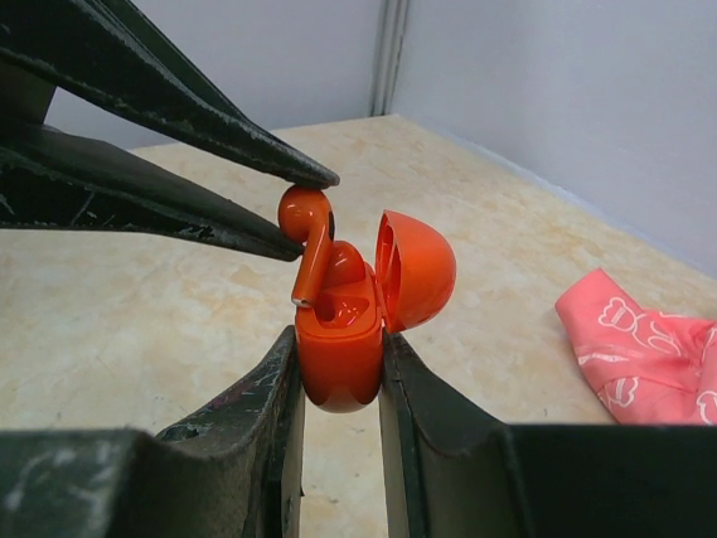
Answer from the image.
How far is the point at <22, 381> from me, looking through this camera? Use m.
0.335 meters
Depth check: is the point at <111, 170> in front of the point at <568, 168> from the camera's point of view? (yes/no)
yes
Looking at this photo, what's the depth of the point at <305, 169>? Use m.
0.118 meters
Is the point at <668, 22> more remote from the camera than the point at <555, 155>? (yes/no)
no
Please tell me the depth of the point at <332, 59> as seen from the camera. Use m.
0.841 meters
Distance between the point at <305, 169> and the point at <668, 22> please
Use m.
0.599 meters
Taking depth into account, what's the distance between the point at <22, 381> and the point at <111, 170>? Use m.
0.311 meters
